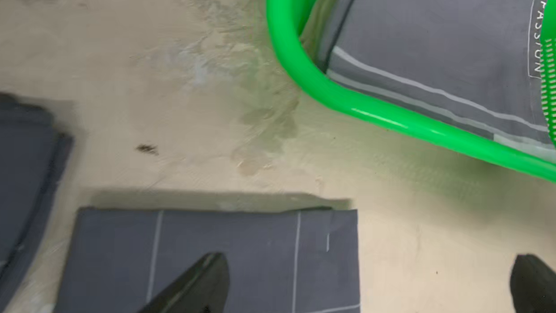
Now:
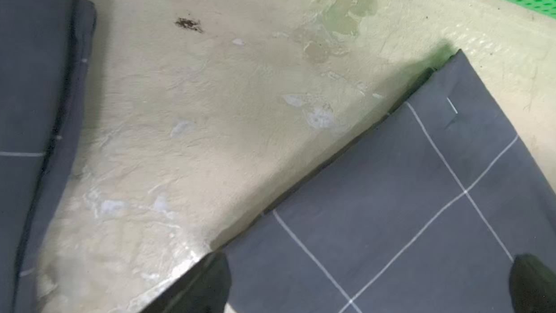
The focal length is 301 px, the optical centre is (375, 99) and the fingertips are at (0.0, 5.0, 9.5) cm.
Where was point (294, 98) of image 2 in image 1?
[227, 204]
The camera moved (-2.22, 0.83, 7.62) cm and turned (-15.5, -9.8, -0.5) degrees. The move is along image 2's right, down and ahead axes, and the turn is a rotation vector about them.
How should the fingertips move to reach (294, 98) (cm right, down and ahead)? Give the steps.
Same point in image 1: (227, 204)
Lens distortion: small, but non-square pixels can throw off triangulation
Depth by eye ≈ 17.4 cm
Right of the camera = (x − centre x) × depth ÷ focal length = (294 − 375) × 17.4 ÷ 301 = -4.7 cm
Down from the camera = (y − centre y) × depth ÷ focal length = (98 − 99) × 17.4 ÷ 301 = -0.1 cm
Offset = (right, down, depth) − fingertips = (-4.7, -0.1, 17.4) − (0.0, 5.0, 9.5) = (-4.7, -5.1, 7.9) cm
Between the fingers? no
